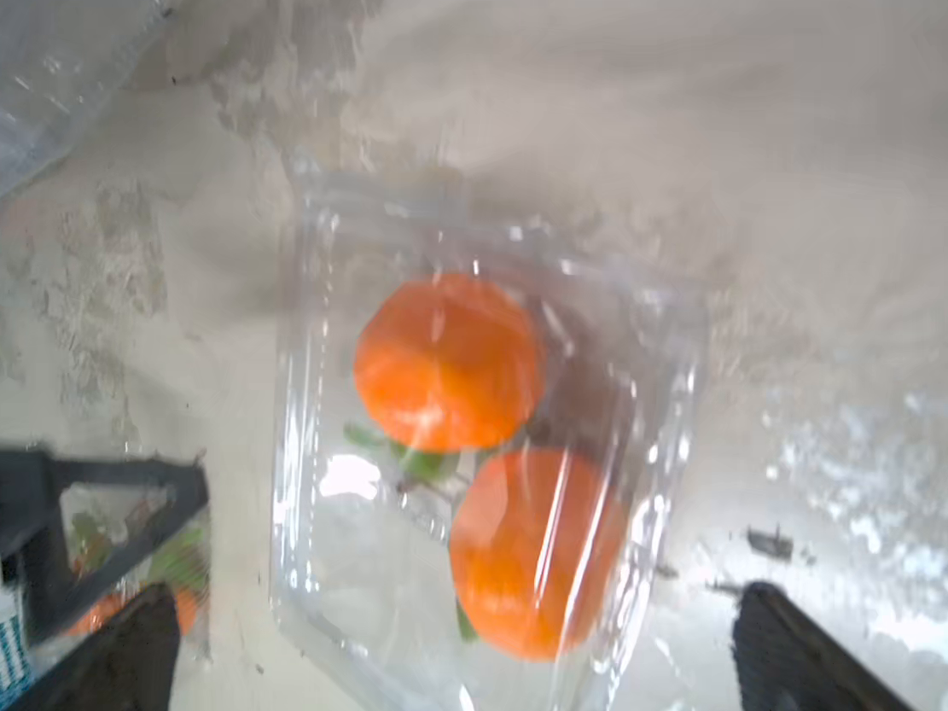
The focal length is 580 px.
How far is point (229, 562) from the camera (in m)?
0.38
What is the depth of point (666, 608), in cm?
21.1
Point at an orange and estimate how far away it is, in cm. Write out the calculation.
Pixel: (537, 538)
Edges: (452, 526), (610, 575)
Apparent size = √((610 - 452)² + (575 - 526)²) = 165 px
True size ≈ 5.9 cm
Distance from the camera = focal length × true size / apparent size = 580 × 5.9 / 165 = 20.7 cm
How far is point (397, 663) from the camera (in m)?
0.30
